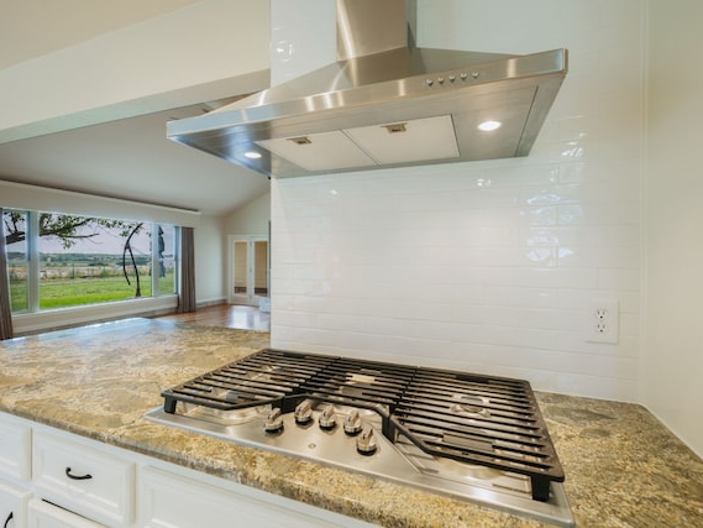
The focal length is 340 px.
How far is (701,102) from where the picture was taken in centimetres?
74

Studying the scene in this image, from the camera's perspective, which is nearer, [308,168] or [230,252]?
[308,168]

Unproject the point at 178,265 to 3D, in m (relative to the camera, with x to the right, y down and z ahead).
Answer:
(-4.24, 0.03, 8.24)

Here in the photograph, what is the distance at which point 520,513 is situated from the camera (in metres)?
0.55

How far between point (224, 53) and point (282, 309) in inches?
47.7

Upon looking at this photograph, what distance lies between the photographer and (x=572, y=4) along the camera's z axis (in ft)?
3.33

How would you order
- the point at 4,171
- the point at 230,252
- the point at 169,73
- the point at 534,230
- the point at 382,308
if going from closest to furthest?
the point at 534,230 → the point at 382,308 → the point at 169,73 → the point at 4,171 → the point at 230,252

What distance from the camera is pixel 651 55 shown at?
92cm

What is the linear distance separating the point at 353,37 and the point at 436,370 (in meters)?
1.11

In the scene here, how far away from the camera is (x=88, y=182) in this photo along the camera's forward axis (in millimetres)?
5761

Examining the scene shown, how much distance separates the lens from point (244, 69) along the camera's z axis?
1.53 meters

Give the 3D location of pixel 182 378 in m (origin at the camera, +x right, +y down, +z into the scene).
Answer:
(-0.58, 0.39, 1.15)

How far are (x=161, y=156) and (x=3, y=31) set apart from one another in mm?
3779

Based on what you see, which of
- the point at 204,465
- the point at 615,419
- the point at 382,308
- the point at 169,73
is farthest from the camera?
the point at 169,73

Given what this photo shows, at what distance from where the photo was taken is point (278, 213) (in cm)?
144

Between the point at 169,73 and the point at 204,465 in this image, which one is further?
the point at 169,73

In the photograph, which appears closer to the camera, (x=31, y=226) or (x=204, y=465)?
(x=204, y=465)

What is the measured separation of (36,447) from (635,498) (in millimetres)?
1449

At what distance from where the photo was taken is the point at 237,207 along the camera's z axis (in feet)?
30.4

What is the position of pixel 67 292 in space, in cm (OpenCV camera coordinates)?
(-510, 51, 605)

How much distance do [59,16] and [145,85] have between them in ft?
1.90

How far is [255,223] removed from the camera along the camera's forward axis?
9246 millimetres

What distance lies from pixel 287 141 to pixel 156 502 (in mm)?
974
